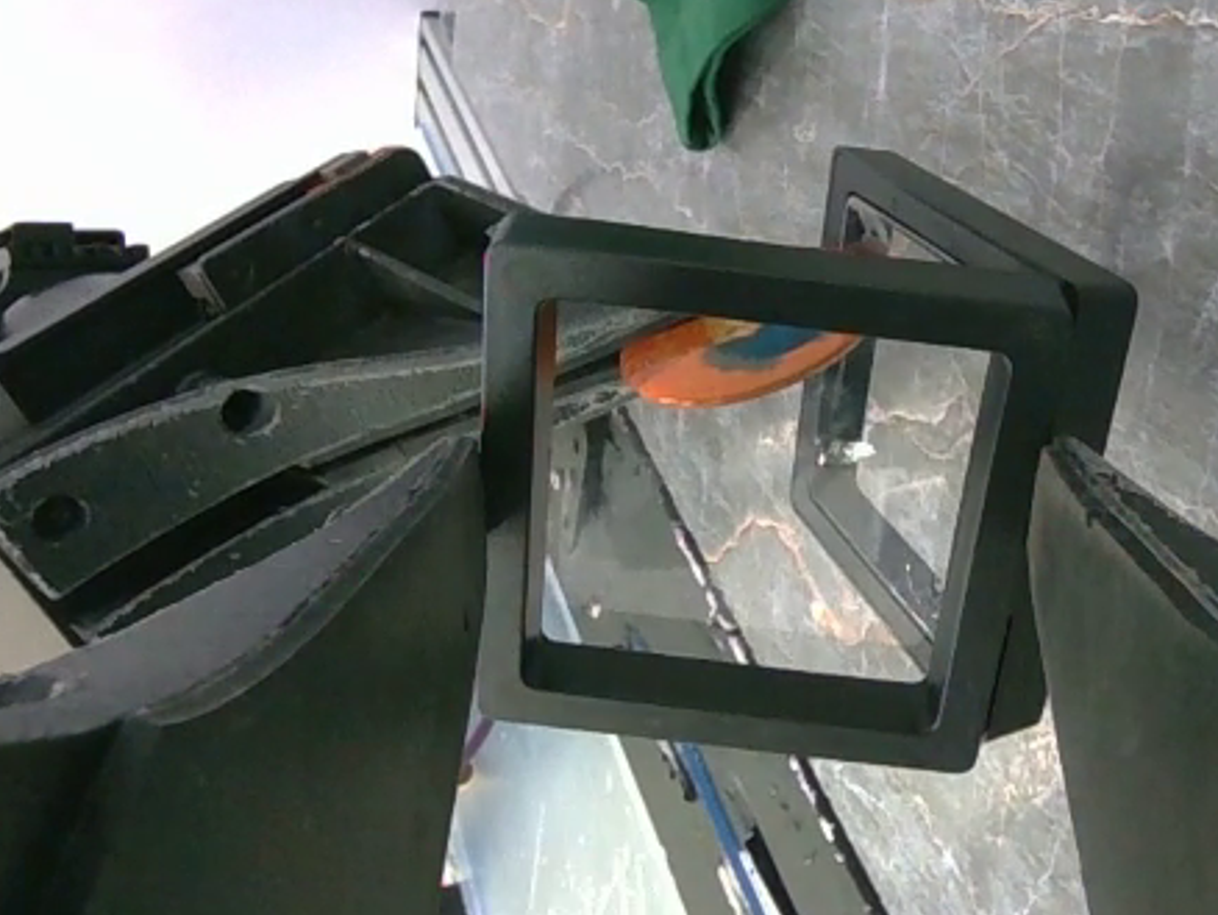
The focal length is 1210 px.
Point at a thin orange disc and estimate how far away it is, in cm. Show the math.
Position in the image: (716, 360)
Endpoints: (618, 362), (835, 362)
Size in pixels = 835 − 618 = 217 px
True size ≈ 2.9 cm
Distance = focal length × true size / size in pixels = 1210 × 2.9 / 217 = 16.2 cm
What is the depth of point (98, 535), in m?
0.194
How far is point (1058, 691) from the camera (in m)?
0.130
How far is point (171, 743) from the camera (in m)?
0.066
